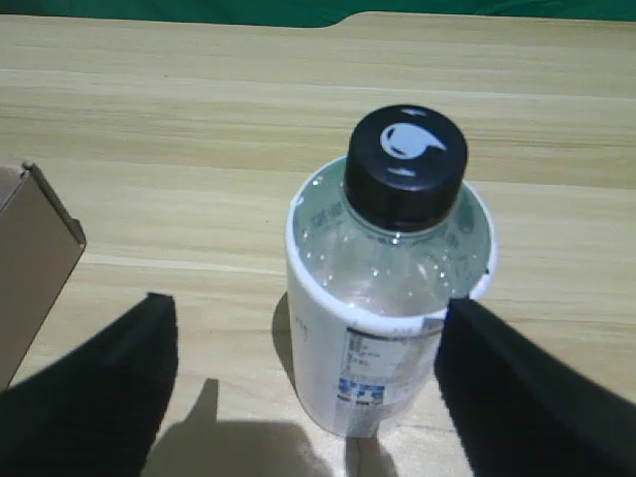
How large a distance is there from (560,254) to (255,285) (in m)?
0.191

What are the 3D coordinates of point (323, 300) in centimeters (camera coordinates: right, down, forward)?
(0.2, 1.8, 14.3)

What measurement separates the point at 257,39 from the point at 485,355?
0.399 m

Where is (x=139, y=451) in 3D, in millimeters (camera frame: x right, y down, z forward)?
(-35, 42, 101)

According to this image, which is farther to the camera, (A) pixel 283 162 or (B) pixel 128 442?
(A) pixel 283 162

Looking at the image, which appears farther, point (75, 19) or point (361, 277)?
point (75, 19)

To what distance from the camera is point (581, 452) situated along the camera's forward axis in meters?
0.068

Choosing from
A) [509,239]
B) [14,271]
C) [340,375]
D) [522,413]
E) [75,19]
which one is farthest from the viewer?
[75,19]

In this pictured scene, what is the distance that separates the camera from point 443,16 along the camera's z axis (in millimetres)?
453

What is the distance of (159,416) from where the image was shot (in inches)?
4.42

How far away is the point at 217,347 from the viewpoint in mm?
290

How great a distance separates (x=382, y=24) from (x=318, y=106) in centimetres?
11.7

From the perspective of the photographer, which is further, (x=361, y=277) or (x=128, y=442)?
(x=361, y=277)

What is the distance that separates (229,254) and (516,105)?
248mm

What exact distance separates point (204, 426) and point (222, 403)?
0.014m

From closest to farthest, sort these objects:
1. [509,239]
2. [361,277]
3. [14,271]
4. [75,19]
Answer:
[361,277], [14,271], [509,239], [75,19]

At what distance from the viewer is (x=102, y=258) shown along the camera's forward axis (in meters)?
0.321

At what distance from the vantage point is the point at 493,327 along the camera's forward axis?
103 millimetres

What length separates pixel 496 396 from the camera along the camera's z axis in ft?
0.314

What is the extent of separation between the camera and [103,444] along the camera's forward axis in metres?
0.083

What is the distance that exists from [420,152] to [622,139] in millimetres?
326

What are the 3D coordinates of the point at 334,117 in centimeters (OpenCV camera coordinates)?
(1.2, -9.3, 38.7)

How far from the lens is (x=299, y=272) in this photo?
0.484ft
